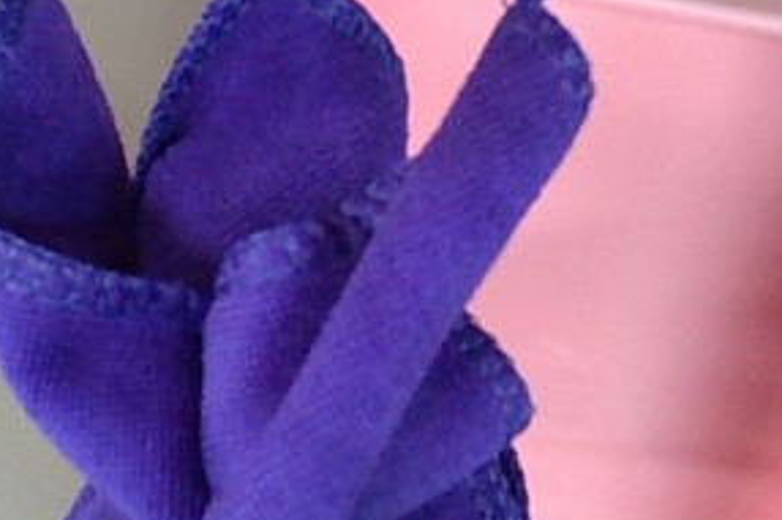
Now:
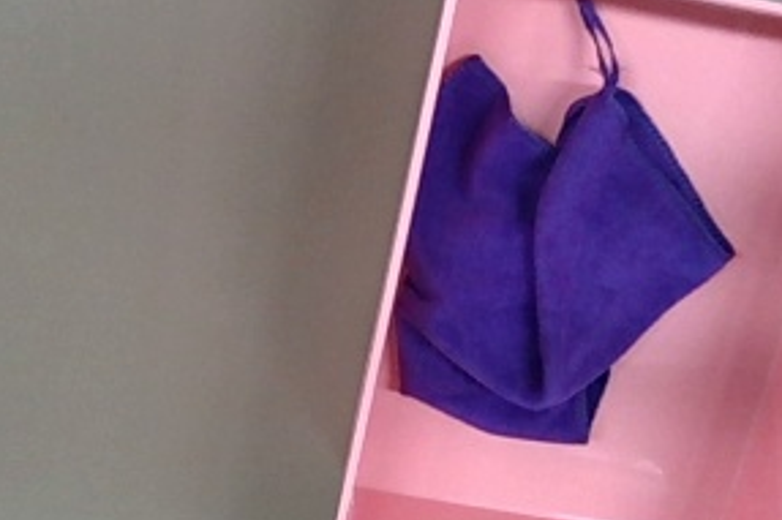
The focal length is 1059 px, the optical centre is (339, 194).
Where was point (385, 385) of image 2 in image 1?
hidden
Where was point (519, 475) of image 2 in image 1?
out of view
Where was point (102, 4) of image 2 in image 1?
out of view
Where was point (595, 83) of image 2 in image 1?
hidden
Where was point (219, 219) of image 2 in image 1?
hidden
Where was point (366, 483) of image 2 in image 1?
out of view
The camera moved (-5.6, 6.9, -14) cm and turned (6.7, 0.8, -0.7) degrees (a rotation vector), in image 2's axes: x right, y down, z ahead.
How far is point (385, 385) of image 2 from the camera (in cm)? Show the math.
In image 1: hidden, so can't triangulate
Depth ≈ 58.6 cm
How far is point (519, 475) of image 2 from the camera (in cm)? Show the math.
In image 1: out of view, so can't triangulate
Depth ≈ 60.1 cm
